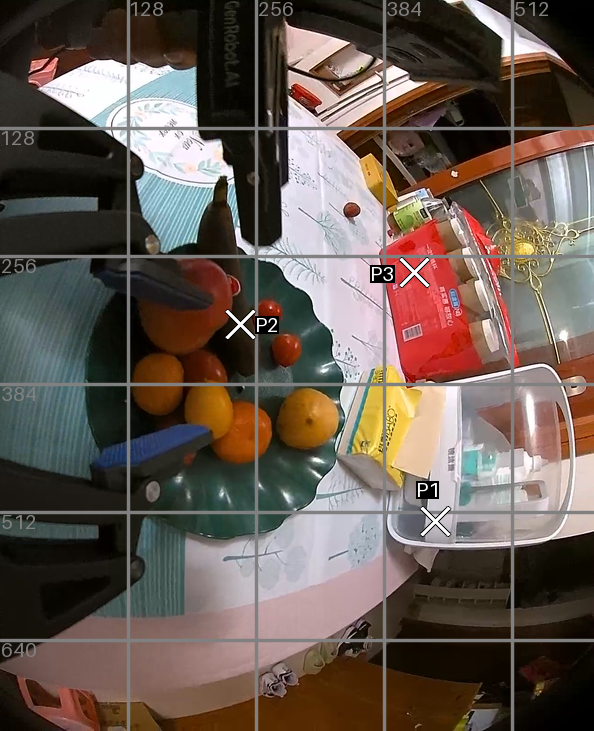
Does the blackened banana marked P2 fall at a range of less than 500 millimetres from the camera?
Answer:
Yes.
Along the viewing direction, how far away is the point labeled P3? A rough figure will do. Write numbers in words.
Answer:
Four hundred fifty-eight millimetres.
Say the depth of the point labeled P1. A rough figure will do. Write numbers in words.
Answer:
Two hundred eighty-nine millimetres.
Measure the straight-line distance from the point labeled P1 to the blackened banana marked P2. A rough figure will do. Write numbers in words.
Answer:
Three hundred forty-eight millimetres.
